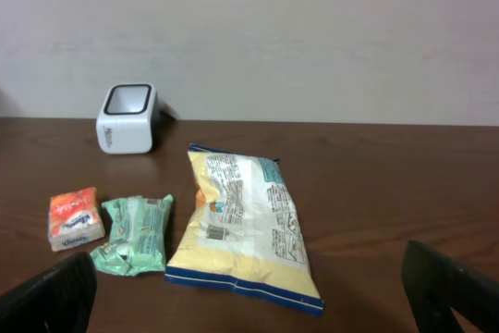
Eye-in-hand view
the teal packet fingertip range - 21.4 cm
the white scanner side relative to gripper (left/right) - left
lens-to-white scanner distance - 48.2 cm
